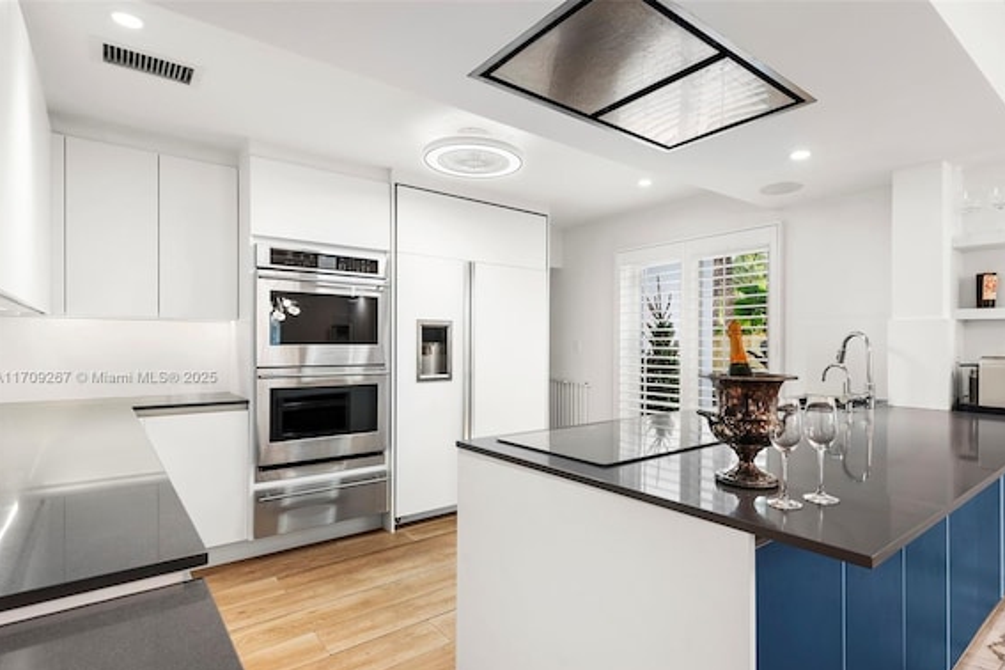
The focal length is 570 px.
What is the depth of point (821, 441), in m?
1.28
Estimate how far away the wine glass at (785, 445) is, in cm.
126.2
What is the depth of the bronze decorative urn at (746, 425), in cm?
129.7
